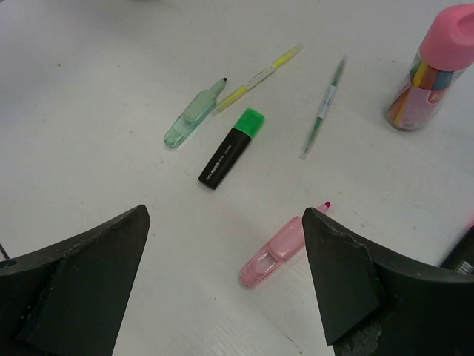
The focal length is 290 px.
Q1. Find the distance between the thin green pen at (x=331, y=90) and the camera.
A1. ~349 mm

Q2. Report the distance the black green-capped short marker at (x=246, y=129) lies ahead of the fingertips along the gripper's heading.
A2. ~177 mm

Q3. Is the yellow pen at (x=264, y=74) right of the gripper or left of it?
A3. right

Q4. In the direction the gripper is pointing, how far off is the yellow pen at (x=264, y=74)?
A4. ~264 mm

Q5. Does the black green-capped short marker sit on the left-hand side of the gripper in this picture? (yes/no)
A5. no

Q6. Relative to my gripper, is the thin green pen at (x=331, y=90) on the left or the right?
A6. right

